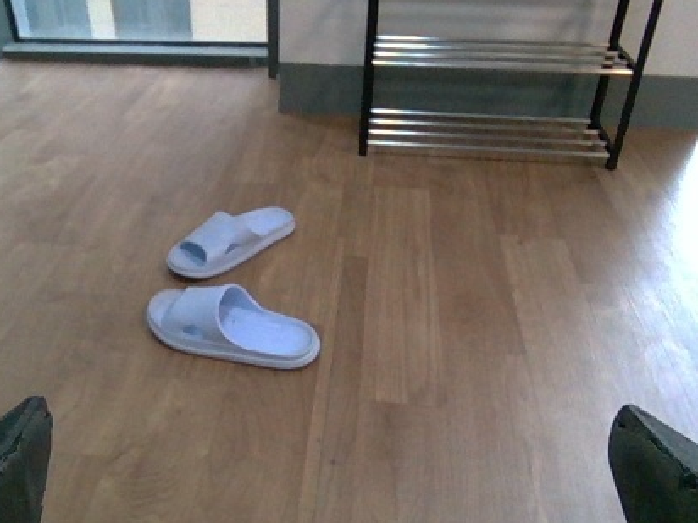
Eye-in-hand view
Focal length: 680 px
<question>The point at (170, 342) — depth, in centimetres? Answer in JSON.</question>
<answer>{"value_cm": 85.5}</answer>
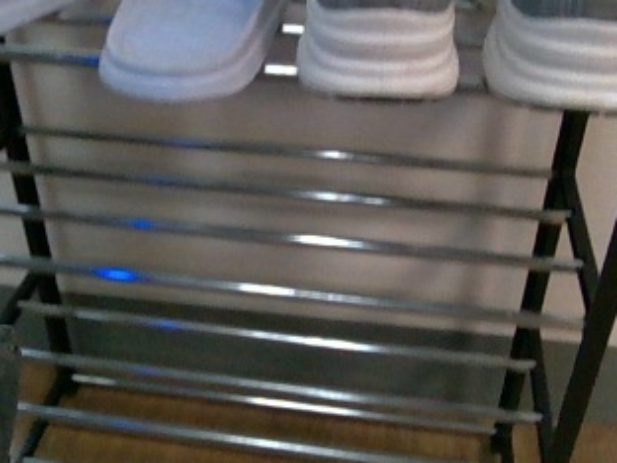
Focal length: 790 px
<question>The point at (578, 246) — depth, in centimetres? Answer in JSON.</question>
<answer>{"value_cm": 55.6}</answer>
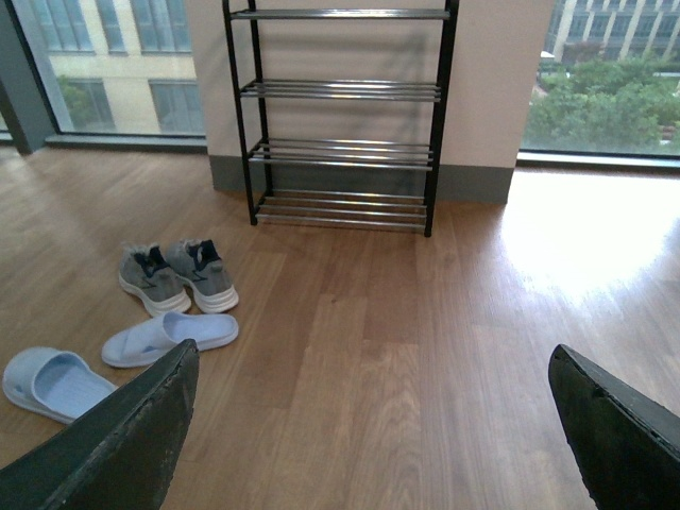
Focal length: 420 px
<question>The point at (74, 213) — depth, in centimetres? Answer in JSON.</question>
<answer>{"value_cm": 133.5}</answer>
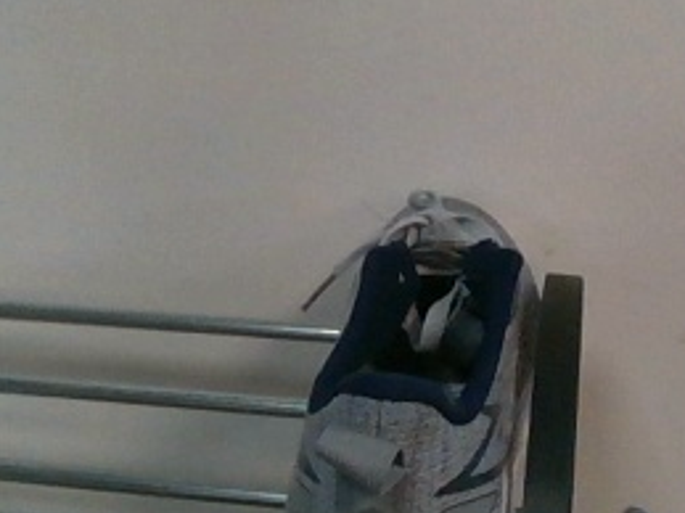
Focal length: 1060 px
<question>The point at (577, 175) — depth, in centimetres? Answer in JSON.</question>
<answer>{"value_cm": 51.7}</answer>
